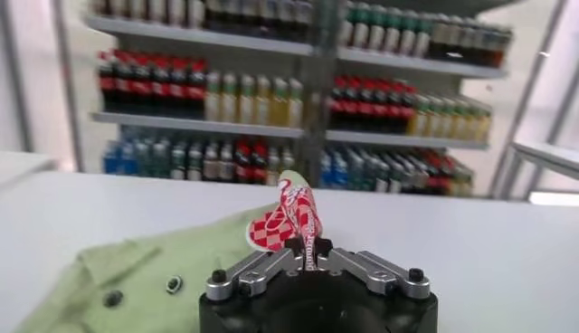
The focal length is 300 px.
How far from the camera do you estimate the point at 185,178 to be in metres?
1.383

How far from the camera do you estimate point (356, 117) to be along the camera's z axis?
55.60 inches

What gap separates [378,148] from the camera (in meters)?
1.709

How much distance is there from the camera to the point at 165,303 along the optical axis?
26.9 cm

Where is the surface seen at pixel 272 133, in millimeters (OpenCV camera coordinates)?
(-75, -168, 1332)

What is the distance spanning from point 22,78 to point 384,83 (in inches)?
83.10

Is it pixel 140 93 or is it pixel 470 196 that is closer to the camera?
pixel 140 93

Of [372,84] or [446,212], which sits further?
[372,84]

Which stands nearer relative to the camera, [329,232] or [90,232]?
[90,232]

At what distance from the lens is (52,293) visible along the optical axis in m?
0.275

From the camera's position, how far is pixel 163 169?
4.427ft

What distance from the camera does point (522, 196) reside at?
249.5 cm

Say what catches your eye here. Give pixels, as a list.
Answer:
- red-and-white fabric [298,217]

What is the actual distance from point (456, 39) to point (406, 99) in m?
0.352

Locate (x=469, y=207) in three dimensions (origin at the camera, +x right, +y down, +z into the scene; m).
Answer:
(0.356, 0.072, 0.587)

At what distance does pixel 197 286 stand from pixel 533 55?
179.9cm

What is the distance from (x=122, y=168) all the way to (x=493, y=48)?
5.955 feet

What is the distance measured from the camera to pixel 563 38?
2.053 meters
